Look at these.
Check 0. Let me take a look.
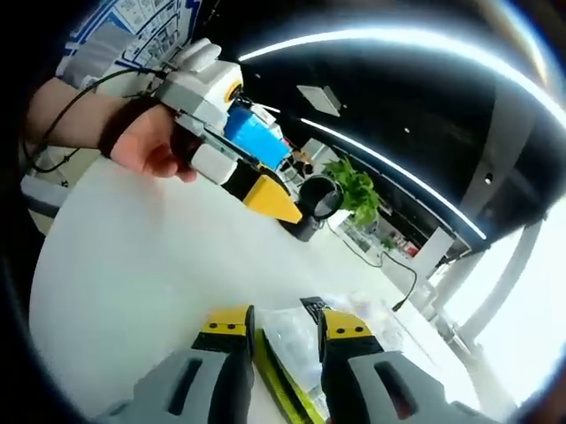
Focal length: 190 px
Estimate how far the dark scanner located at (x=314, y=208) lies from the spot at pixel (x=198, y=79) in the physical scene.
29.0cm
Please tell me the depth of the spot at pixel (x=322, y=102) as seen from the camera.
357.8cm
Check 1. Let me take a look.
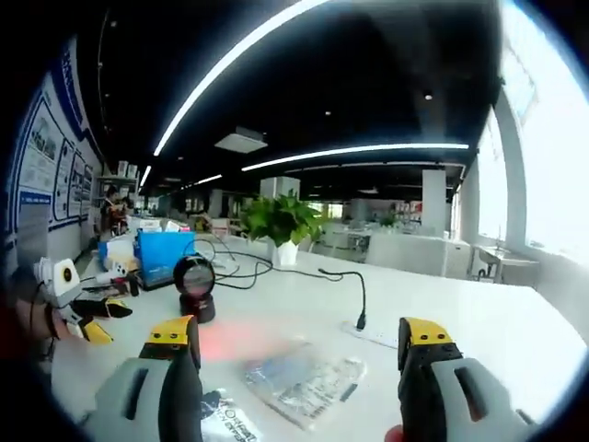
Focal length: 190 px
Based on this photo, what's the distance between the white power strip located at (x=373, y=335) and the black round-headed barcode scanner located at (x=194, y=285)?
36.7cm
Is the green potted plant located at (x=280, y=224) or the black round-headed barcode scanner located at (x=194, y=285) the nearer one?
The black round-headed barcode scanner
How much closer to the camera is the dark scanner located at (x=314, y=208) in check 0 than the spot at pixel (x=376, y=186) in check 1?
492.4cm
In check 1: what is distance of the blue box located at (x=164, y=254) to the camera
53.9cm
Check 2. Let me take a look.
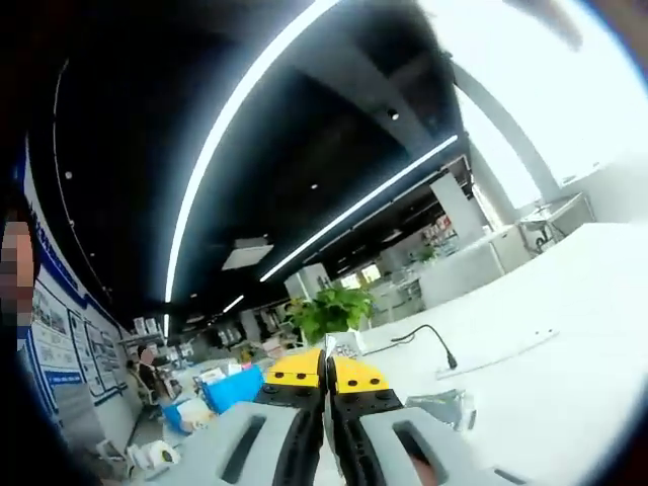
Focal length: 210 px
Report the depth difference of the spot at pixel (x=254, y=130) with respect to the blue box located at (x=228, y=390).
139.1cm
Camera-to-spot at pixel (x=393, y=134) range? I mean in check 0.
299.5cm
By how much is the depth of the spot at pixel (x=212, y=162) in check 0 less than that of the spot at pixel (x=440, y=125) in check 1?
230.0cm
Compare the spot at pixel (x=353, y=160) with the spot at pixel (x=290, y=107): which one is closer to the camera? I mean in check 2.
The spot at pixel (x=290, y=107)
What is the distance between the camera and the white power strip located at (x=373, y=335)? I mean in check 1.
33.3cm
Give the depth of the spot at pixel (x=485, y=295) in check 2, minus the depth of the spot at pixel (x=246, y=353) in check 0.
60.5cm
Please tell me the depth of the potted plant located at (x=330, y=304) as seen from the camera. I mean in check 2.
81.0cm
